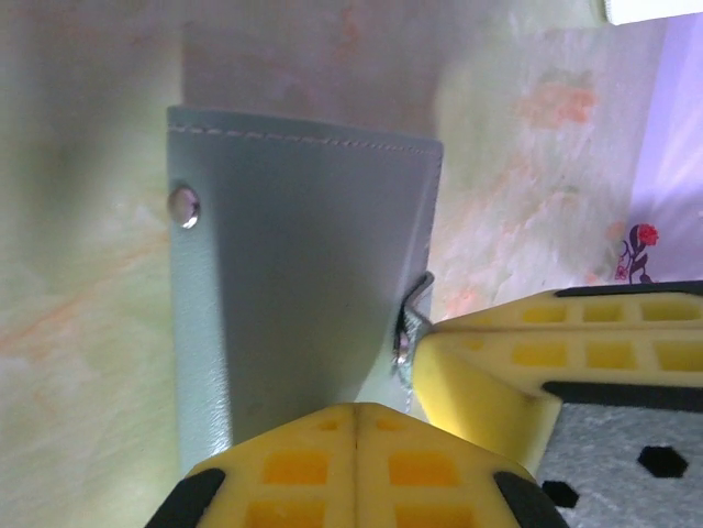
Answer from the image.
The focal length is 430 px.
Q: What distance is the spot at pixel [529, 62] from the camera at?
A: Close to 20.3 cm.
Q: Report the point-to-point distance between the metal snap stud at [185, 205] and the spot at pixel [529, 62].
A: 19.2 cm or so.
Q: From where this photo was taken, how far away is the metal snap stud at [185, 205]?
A: About 7.3 cm from the camera.
Q: Distance, the spot at pixel [11, 410] to the spot at pixel [446, 428]?
A: Roughly 8.0 cm.
Q: As seen in the photo, which lies farther from the camera: the spot at pixel [446, 428] or the spot at pixel [78, 150]?
A: The spot at pixel [446, 428] is the more distant one.
Q: how far the spot at pixel [348, 448] from the spot at pixel [78, 150]
A: My estimate is 6.5 cm.
